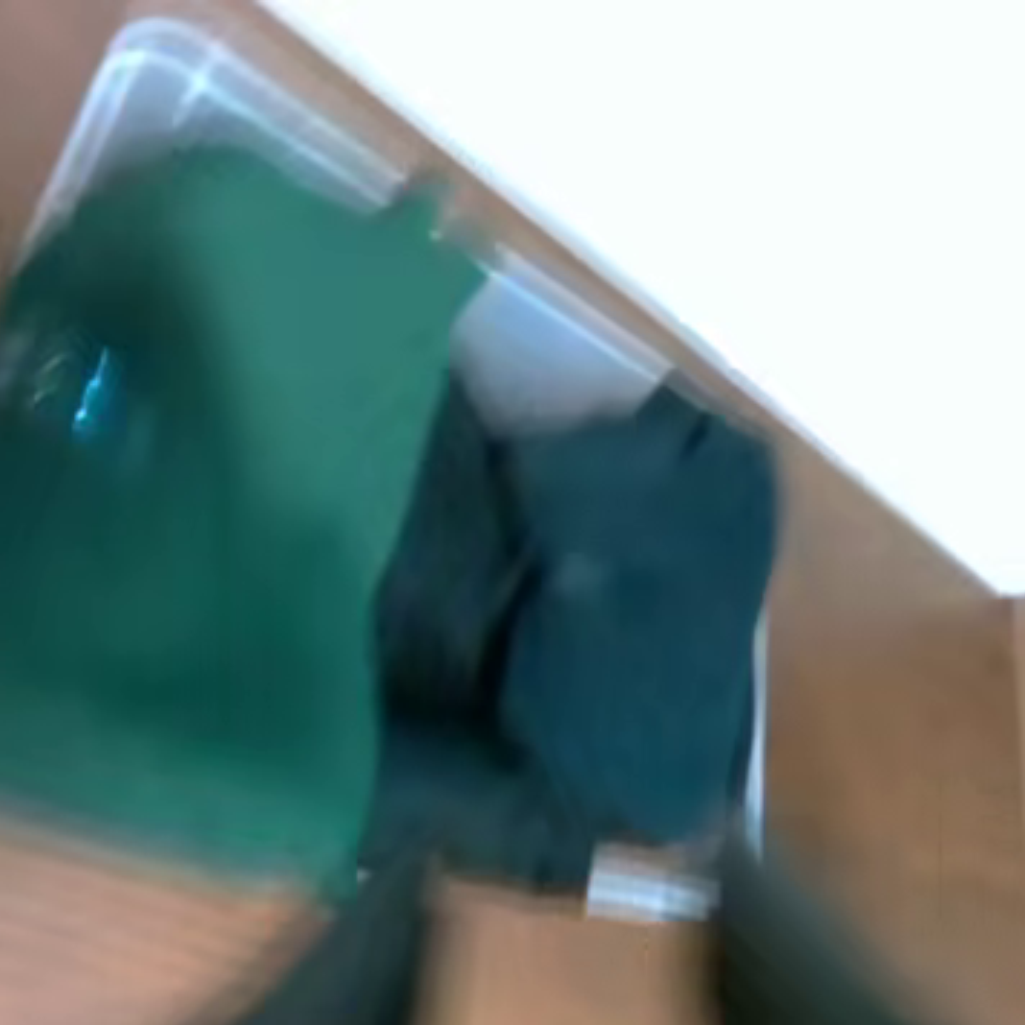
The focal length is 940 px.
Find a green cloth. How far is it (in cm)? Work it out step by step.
Location: (90, 560)
Edges: (48, 821), (192, 154)
Size in the image = √((192 - 48)² + (821 - 154)²) = 682 px
Real size ≈ 21.0 cm
Depth = focal length · real size / size in the image = 940 · 21.0 / 682 = 28.9 cm
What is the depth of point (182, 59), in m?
0.35
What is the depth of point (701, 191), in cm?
67.9
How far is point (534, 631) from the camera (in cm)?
41.0
